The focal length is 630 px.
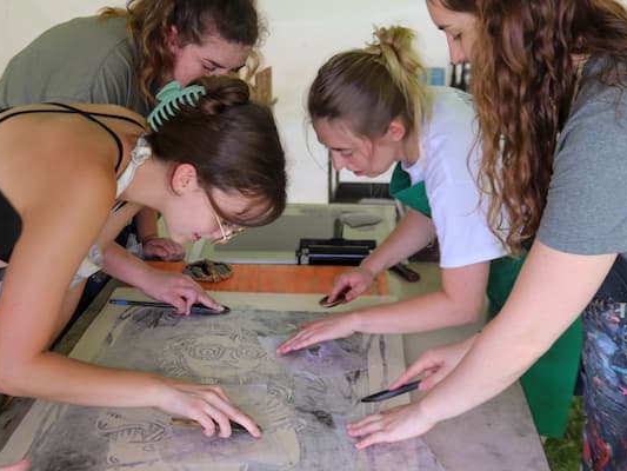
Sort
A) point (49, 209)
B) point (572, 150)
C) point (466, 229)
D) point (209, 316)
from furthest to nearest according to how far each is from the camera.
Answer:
point (209, 316)
point (466, 229)
point (49, 209)
point (572, 150)

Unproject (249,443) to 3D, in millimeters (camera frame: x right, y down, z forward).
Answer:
(-99, 325, 990)

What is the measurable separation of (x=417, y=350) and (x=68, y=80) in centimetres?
106

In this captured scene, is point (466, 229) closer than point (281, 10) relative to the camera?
Yes

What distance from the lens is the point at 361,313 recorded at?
1294 mm

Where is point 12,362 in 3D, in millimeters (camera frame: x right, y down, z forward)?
(-442, 186, 938)

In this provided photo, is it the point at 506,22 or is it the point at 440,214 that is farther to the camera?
the point at 440,214

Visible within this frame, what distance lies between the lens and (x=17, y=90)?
161 cm

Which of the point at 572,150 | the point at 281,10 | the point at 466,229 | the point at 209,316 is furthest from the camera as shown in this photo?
the point at 281,10

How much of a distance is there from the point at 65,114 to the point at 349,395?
687mm

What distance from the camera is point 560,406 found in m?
1.38

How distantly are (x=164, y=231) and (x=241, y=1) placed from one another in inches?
28.6

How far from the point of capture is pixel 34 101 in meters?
1.58

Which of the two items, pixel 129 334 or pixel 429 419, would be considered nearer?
pixel 429 419

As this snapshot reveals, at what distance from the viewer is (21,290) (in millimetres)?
893

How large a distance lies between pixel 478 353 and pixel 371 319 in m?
0.41

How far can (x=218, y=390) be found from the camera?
1046 mm

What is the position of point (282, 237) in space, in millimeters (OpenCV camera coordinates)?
(-92, 5, 1902)

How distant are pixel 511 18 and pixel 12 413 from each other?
978 millimetres

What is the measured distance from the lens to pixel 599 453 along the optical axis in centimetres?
111

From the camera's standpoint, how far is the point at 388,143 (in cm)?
132

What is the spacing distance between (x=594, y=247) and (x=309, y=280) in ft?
2.92

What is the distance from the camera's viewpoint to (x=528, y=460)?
3.11 ft
